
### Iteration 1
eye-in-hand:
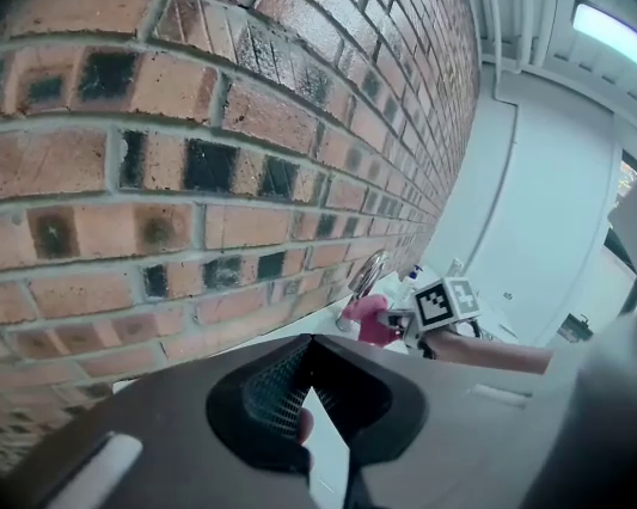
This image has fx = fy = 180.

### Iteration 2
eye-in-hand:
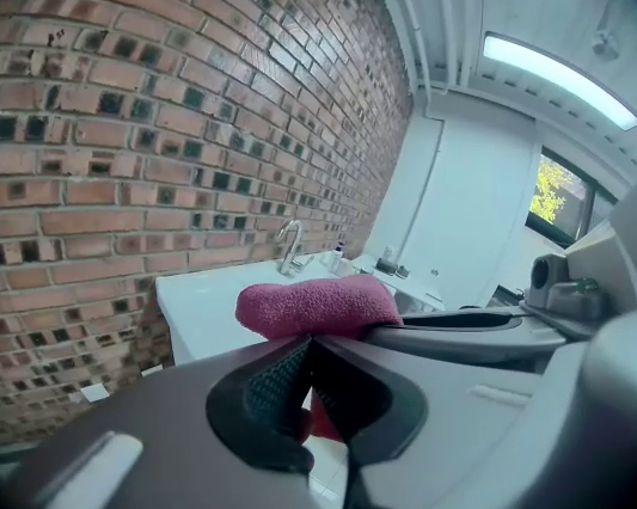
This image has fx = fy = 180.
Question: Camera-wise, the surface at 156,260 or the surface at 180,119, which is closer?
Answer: The surface at 180,119, by the look of it.

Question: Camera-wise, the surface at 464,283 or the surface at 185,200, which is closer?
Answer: The surface at 185,200, by the look of it.

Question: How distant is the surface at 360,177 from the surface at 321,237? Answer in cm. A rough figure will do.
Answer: 49 cm

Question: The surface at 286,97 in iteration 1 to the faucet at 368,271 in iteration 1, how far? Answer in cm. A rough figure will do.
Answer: About 27 cm apart.

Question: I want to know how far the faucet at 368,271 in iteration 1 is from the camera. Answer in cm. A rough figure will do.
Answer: 30 cm or so.

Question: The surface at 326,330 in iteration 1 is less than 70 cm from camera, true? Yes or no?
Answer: yes

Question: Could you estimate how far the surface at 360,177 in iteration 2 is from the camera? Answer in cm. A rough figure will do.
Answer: About 112 cm from the camera.

